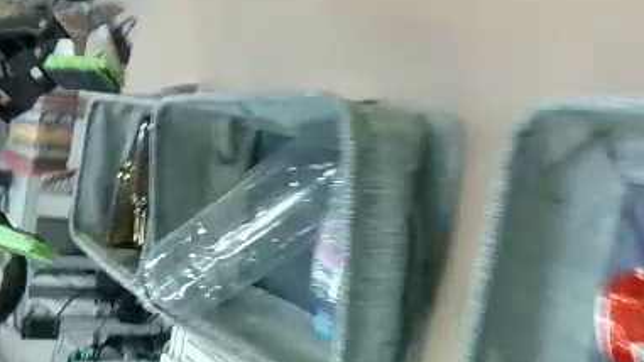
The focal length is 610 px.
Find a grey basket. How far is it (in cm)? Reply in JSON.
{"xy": [612, 185], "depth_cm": 32.3}
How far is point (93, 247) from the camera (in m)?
0.821
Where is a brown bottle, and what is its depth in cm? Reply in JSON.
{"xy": [129, 213], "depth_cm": 80.8}
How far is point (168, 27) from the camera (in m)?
0.864
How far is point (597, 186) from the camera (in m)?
0.329
